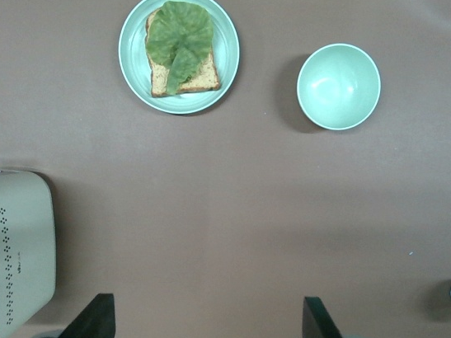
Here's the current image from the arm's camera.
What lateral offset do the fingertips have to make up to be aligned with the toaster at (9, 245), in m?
0.297m left

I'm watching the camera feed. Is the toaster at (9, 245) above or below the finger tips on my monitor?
Above

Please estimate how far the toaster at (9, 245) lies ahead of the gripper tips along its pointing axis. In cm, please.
About 27.5cm

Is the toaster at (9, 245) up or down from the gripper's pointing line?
Down

